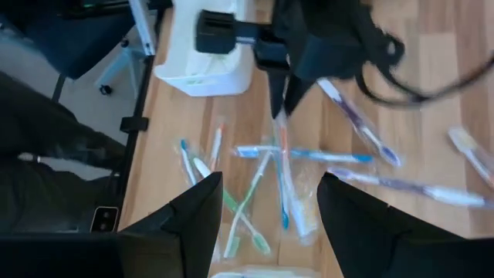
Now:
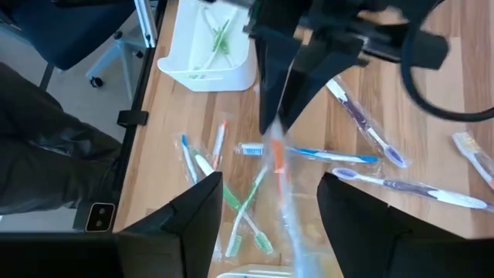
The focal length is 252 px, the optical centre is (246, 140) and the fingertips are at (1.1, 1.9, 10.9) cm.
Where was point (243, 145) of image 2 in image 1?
[239, 148]
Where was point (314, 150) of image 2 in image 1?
[309, 150]
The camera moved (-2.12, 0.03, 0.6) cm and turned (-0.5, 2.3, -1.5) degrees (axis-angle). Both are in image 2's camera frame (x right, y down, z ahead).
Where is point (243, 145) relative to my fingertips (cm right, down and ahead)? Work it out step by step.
Same point in image 1: (239, 148)
Lens distortion: small
With the camera's turn undone = (239, 148) rotated by (0.5, -2.3, 1.5) degrees = (229, 145)
Disparity in x = 229 - 243 = -14 px
Pixels from centre = 229 - 246 = -17 px
Depth = (focal length * move right - pixels from centre * move ahead) / disparity = (252 * (-2.12) - (-17) * 0.6) / (-14) = (-534.24 - (-10.2)) / (-14) = -524.04 / (-14) = 37.4 cm
Right of the camera = (x - centre x) * depth / focal length = (243 - 246) * 37.4 / 252 = -0.4 cm
Down from the camera = (y - centre y) * depth / focal length = (145 - 140) * 37.4 / 252 = 0.7 cm
From the fingertips = (right, down, depth) - fingertips = (-0.4, 0.7, 37.4) - (1.1, 1.9, 10.9) = (-1.5, -1.2, 26.5) cm
Would the fingertips close on that exact spot? no
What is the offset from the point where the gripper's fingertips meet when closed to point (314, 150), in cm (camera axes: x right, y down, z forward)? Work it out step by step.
Same point in image 1: (309, 150)
Lens distortion: small
With the camera's turn undone = (309, 150) rotated by (0.5, -2.3, 1.5) degrees = (298, 149)
Disparity in x = 298 - 314 = -16 px
Pixels from centre = 298 - 246 = 52 px
Depth = (focal length * move right - pixels from centre * move ahead) / disparity = (252 * (-2.12) - 52 * 0.6) / (-16) = (-534.24 - 31.2) / (-16) = -565.44 / (-16) = 35.3 cm
Right of the camera = (x - centre x) * depth / focal length = (314 - 246) * 35.3 / 252 = 9.5 cm
Down from the camera = (y - centre y) * depth / focal length = (150 - 140) * 35.3 / 252 = 1.4 cm
From the fingertips = (right, down, depth) - fingertips = (9.5, 1.4, 35.3) - (1.1, 1.9, 10.9) = (8.4, -0.5, 24.4) cm
Would the fingertips close on that exact spot? no
